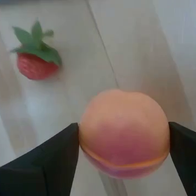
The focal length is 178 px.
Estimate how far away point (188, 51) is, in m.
0.12
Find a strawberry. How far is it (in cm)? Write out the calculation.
Position in the image: (36, 58)
Endpoints: (30, 33), (43, 78)
Size in the image = √((43 − 30)² + (78 − 33)²) = 47 px
Actual size ≈ 3.5 cm
Depth = focal length × actual size / size in the image = 178 × 3.5 / 47 = 13.3 cm
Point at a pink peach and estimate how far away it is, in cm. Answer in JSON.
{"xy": [123, 133], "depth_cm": 8.6}
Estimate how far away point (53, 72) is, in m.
0.15
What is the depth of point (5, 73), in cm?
17.7
